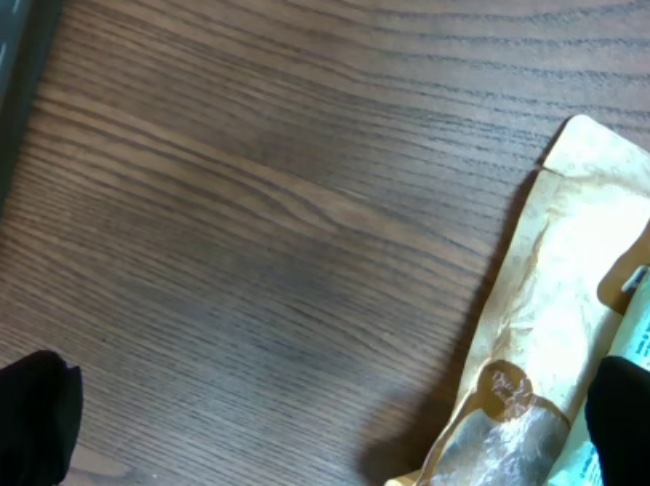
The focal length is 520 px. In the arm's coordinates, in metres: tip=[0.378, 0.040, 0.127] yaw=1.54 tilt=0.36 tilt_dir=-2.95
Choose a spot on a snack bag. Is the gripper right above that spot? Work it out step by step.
Snack bag: at (615, 215)
Going straight down, the gripper lands at: (343, 247)
Gap right in the picture: about 0.104 m
Gap up in the picture: about 0.019 m
Picture right, in the arm's axes = (cos(yaw), sin(yaw)) = (cos(1.54), sin(1.54)) = (0.031, 1.000)
Picture up, in the arm's axes = (-sin(yaw), cos(yaw)) = (-1.000, 0.031)
Move = gap right * picture right + gap up * picture up = 0.104 * (0.031, 1.000) + 0.019 * (-1.000, 0.031) = (-0.016, 0.105) m
Target = tip + move = (0.378, 0.040) + (-0.016, 0.105) = (0.362, 0.145) m
Distance to move = sqrt((-0.016)^2 + 0.105^2) = 0.106 m
Lined up (within 0.02 m)? 0.106 >= 0.02, so no
